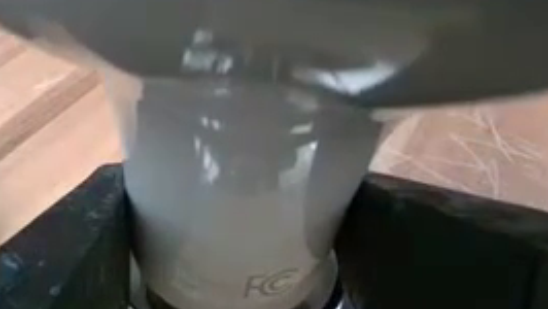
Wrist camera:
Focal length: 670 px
(1) How far away does pixel column 454, row 124 sit from the point where this was shot, in millimetres? Roughly is fine.
Solution: about 265 mm
(2) Depth estimate for pixel column 106, row 209, please. Give it in millimetres. Roughly is fine.
Solution: about 84 mm
(3) Under 40 mm from the camera, pixel column 464, row 211? Yes or no?
Solution: no
(4) Tell me how far into the scene pixel column 526, row 287 sits, measured from the camera. Give it in millimetres. Roughly is fine.
Solution: about 69 mm
